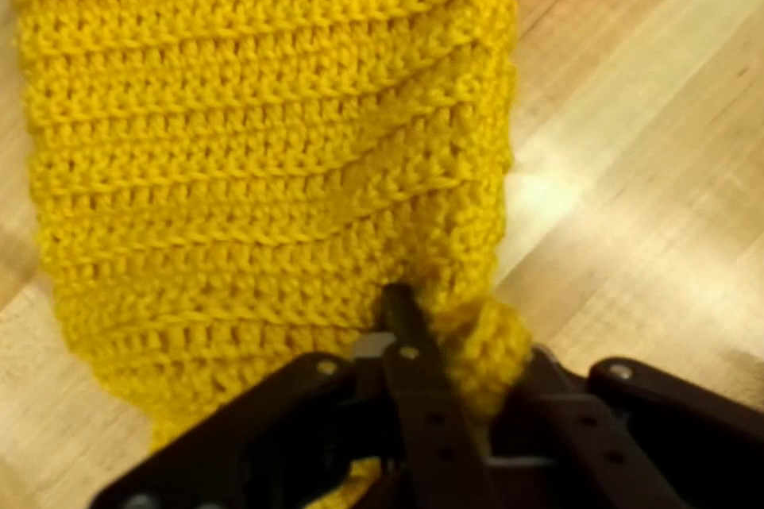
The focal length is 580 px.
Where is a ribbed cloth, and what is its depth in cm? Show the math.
Pixel: (250, 161)
Edges: (37, 218), (503, 196)
Size in the image = √((503 − 37)² + (218 − 196)²) = 467 px
Real size ≈ 14.8 cm
Distance = focal length × real size ÷ size in the image = 580 × 14.8 ÷ 467 = 18.4 cm
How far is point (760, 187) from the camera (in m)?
0.200
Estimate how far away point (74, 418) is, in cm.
21.0
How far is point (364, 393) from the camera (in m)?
0.122
